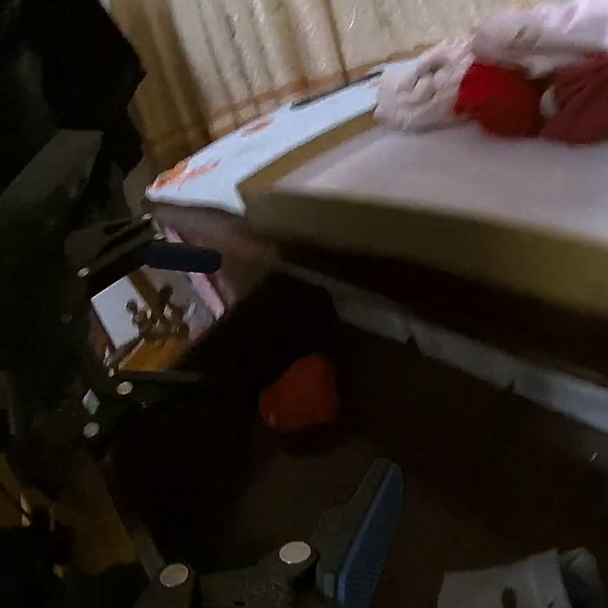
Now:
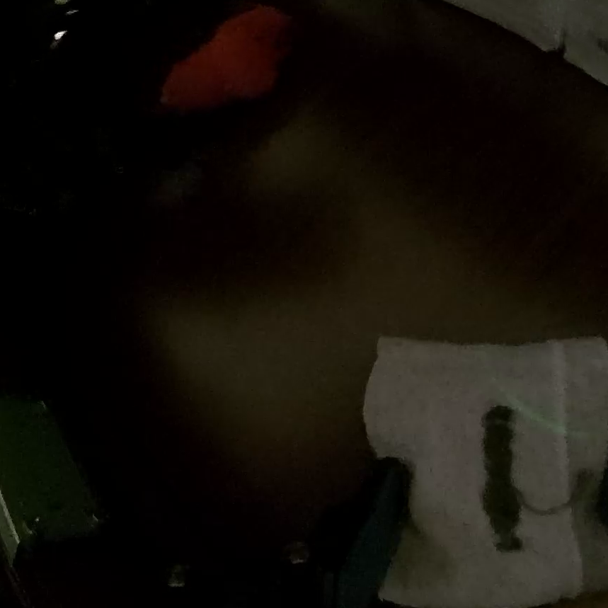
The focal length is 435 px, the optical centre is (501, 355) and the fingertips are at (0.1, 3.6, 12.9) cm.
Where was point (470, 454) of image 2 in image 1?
out of view
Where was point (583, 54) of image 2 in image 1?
[524, 388]
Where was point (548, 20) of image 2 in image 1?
[499, 373]
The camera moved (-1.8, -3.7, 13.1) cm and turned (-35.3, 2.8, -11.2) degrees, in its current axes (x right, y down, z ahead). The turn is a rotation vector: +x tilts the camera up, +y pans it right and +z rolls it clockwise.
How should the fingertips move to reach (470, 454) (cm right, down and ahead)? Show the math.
In image 1: out of view, so can't triangulate
Depth ≈ 11.0 cm
Right of the camera = (x - centre x) × depth / focal length = (470 - 501) × 11.0 / 435 = -0.8 cm
Down from the camera = (y - centre y) × depth / focal length = (454 - 355) × 11.0 / 435 = 2.5 cm
Offset = (right, down, depth) - fingertips = (-0.8, 2.5, 11.0) - (0.1, 3.6, 12.9) = (-0.9, -1.1, -1.9) cm
Between the fingers? maybe
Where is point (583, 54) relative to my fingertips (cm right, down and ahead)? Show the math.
In image 1: (524, 388)
Lens distortion: too large to triangulate
Depth ≈ 14.3 cm
Right of the camera ≈ 3.3 cm
Down from the camera ≈ -12.2 cm
Offset = (right, down, depth) - fingertips = (3.3, -12.2, 14.3) - (0.1, 3.6, 12.9) = (3.2, -15.8, 1.4) cm
Between the fingers? no
